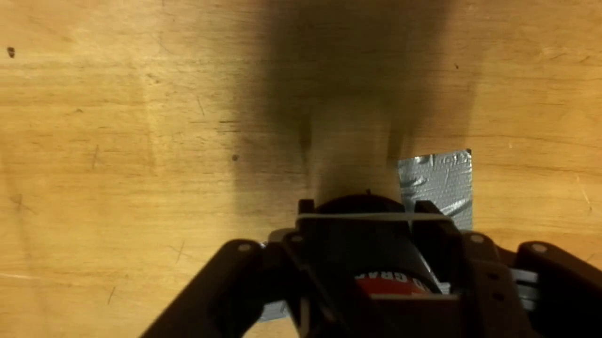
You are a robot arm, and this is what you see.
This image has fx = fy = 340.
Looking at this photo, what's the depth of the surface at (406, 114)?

Estimated at 0.222 m.

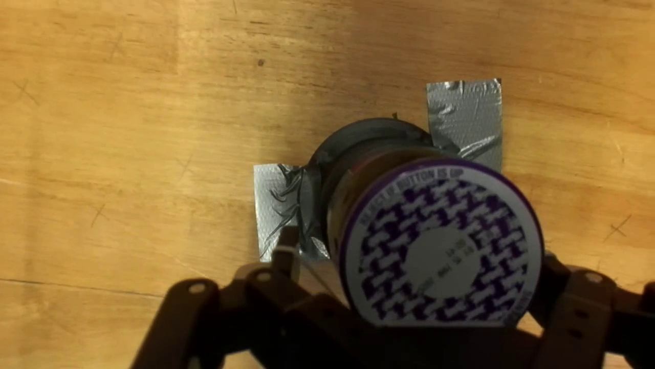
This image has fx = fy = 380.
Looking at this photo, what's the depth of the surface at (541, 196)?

Estimated at 0.259 m.

